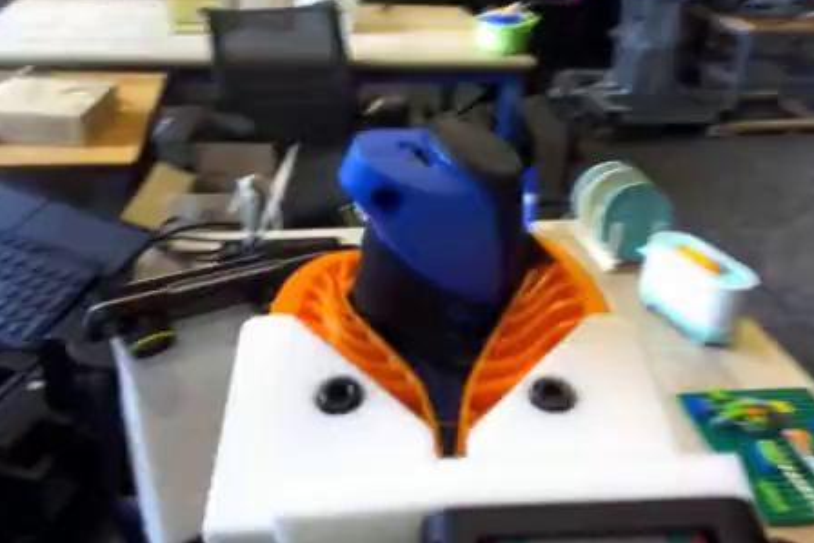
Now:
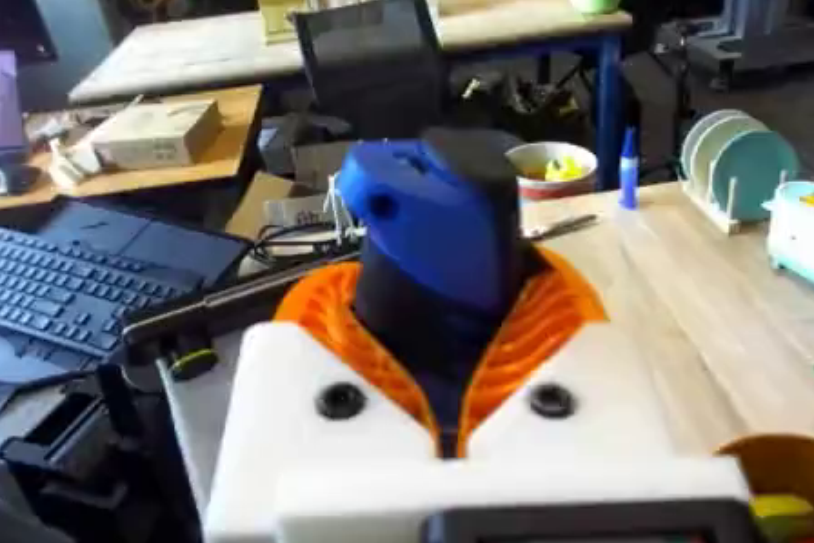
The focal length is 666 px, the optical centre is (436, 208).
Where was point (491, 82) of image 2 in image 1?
[395, 103]
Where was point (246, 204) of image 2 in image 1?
[144, 194]
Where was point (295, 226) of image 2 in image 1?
[200, 222]
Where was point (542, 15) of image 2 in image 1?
[451, 46]
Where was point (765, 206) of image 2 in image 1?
[640, 250]
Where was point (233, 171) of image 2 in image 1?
[131, 159]
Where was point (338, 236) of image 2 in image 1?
[247, 237]
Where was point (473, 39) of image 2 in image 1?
[384, 60]
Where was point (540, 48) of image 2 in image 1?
[447, 77]
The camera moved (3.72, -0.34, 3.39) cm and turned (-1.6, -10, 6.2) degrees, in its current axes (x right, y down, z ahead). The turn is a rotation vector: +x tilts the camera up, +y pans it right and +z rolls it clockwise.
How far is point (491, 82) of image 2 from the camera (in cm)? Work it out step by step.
Match in image 1: (395, 103)
Lens distortion: small
Corrected for the turn = (395, 103) rotated by (1.6, 10, -6.2) degrees = (499, 82)
Shift in x = 499 - 491 = 8 px, too small to triangulate
Depth ≈ 252.8 cm
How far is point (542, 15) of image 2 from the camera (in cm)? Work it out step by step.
Match in image 1: (451, 46)
Lens distortion: small
Corrected for the turn = (451, 46) rotated by (1.6, 10, -6.2) degrees = (550, 16)
Shift in x = 550 - 542 = 8 px, too small to triangulate
Depth ≈ 201.6 cm
